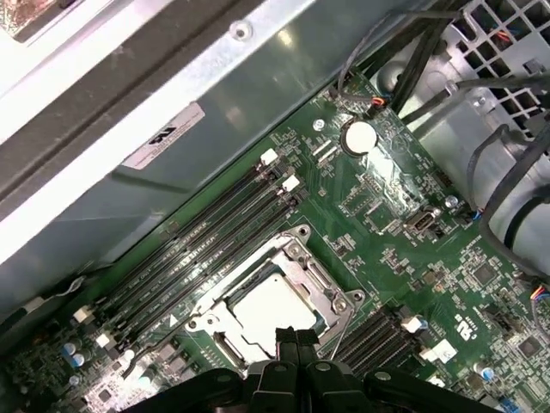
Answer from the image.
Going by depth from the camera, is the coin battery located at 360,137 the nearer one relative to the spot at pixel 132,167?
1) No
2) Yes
1
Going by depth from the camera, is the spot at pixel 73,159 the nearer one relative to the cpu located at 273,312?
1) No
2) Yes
2
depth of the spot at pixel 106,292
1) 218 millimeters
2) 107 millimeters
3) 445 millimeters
1
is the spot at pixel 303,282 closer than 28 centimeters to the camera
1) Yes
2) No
1
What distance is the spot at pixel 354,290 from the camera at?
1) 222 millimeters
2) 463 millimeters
1
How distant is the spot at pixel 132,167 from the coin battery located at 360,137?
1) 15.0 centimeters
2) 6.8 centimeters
1
